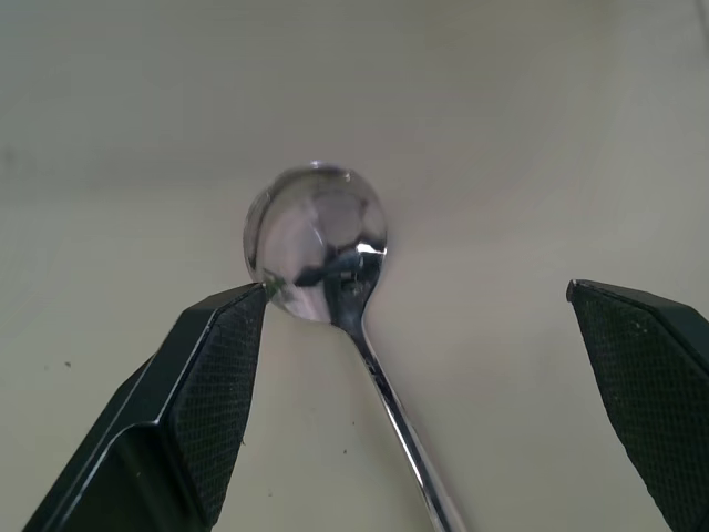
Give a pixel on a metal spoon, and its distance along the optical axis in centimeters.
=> (318, 242), 13 cm
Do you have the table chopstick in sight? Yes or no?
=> no
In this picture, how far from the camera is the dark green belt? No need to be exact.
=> can't see any dark green belt
